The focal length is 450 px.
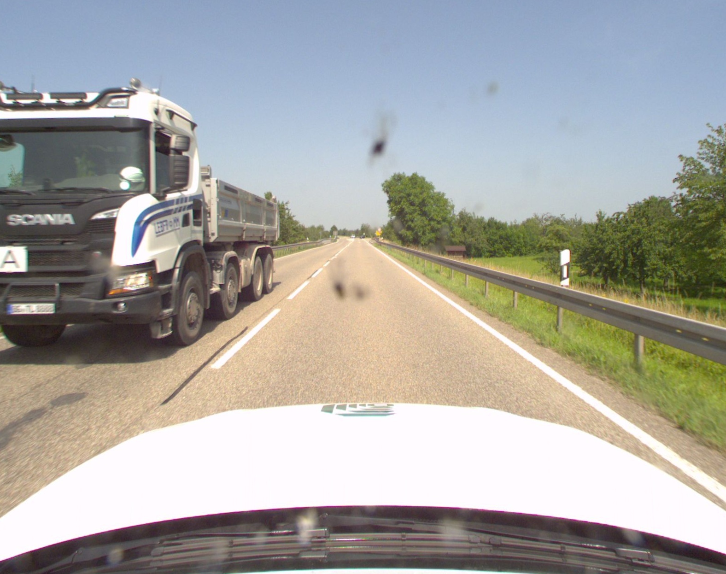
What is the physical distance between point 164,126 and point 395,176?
51231 mm

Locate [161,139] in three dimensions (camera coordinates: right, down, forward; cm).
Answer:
(-287, -204, 604)

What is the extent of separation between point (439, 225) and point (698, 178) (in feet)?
102

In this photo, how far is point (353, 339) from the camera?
6.65 metres

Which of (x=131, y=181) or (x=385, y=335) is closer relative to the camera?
(x=385, y=335)

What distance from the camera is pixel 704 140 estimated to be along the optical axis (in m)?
23.7

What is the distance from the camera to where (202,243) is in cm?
692

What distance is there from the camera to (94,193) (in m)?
7.82

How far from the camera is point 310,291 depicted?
40.2 feet

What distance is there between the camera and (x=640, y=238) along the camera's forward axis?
106 feet

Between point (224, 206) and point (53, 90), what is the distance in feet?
11.4

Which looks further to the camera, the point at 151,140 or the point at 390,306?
the point at 390,306

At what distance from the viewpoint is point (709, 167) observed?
23.7 m

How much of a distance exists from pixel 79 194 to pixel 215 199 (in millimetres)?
2245

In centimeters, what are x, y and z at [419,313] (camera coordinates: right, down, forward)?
(107, 49, 881)

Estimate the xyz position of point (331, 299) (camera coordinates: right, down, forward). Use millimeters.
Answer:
(-781, 274, 10719)

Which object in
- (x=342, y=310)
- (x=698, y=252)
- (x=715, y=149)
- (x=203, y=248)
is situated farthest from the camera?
(x=698, y=252)

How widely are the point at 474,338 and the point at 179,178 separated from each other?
4.80 m

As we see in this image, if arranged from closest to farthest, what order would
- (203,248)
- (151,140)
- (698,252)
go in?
(151,140), (203,248), (698,252)

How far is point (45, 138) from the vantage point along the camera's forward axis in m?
5.97

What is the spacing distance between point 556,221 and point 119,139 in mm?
79993

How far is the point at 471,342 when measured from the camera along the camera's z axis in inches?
254

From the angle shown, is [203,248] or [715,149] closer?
[203,248]
